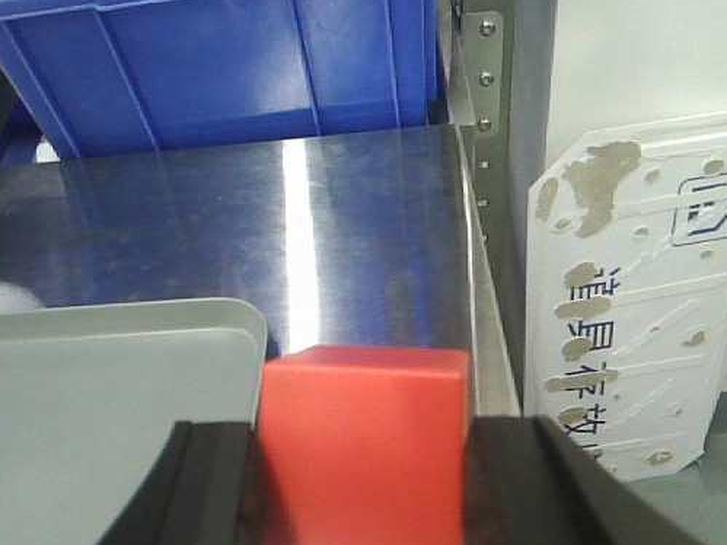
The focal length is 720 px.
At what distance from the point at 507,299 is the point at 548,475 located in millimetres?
939

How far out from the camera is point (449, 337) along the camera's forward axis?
0.40m

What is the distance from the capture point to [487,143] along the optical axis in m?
0.76

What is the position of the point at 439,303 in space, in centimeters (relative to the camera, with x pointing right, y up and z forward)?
(4.4, -1.8, 42.2)

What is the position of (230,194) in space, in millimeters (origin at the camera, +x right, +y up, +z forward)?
(-98, 58, 534)

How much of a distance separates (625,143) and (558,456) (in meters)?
0.80

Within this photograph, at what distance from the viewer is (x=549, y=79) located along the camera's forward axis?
78.6 cm

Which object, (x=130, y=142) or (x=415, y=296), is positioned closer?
(x=415, y=296)

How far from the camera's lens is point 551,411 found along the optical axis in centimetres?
111.2

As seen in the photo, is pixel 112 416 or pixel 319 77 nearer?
pixel 112 416

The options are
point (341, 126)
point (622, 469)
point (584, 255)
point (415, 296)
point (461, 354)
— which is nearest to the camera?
point (461, 354)

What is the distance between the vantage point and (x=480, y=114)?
0.74 m

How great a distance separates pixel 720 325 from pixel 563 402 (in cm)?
24.6

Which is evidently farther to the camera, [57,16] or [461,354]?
[57,16]

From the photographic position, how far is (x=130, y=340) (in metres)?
0.42

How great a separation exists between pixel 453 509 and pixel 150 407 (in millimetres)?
302

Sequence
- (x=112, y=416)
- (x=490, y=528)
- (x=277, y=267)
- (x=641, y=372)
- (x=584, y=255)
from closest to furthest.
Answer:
(x=490, y=528) → (x=112, y=416) → (x=277, y=267) → (x=584, y=255) → (x=641, y=372)

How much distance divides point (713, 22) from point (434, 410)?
0.79 meters

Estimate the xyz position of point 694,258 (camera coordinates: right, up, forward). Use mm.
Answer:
(429, 18, 946)

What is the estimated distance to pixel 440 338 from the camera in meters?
0.40

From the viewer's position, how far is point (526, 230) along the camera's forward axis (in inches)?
35.00

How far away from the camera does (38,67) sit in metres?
0.57

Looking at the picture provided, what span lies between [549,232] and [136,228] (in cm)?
54.2
